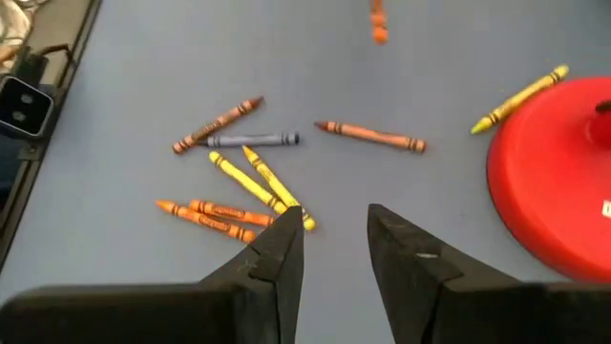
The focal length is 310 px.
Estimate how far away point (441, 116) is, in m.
0.252
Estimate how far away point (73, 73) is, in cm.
32.7
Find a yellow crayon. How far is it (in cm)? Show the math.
Position in the image: (520, 96)
Opposite edges: (471, 133), (567, 66)
Size in the image = √((567 - 471)² + (133 - 66)²) = 117 px
Physical size ≈ 9.3 cm
Depth = focal length × physical size / size in the image = 310 × 9.3 / 117 = 24.6 cm
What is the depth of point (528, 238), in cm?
20.3
